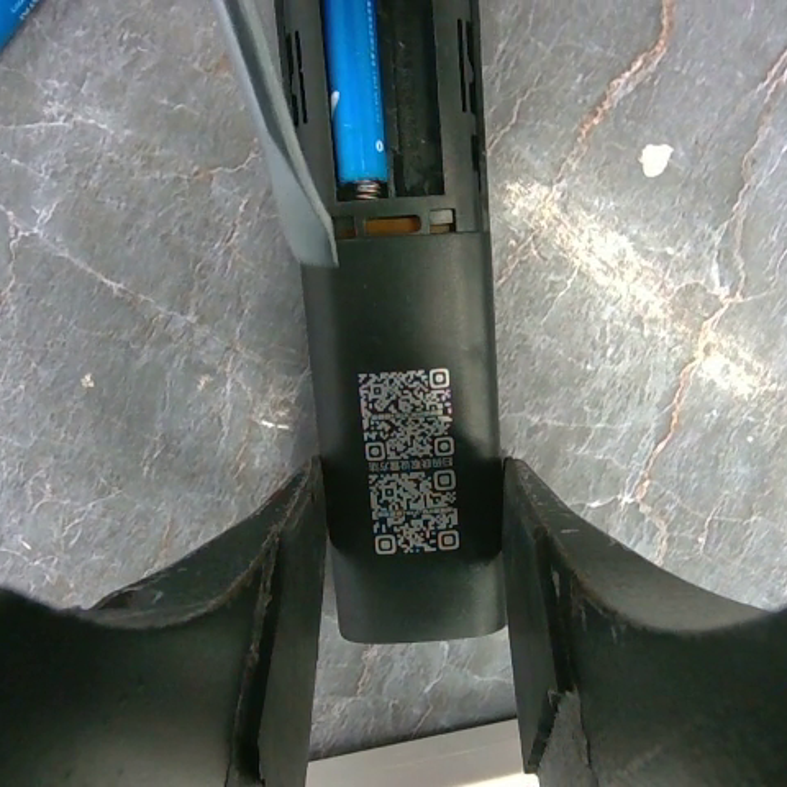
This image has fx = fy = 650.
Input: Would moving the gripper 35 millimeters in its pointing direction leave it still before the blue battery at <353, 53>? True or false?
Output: True
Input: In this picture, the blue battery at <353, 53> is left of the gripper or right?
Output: Should be left.
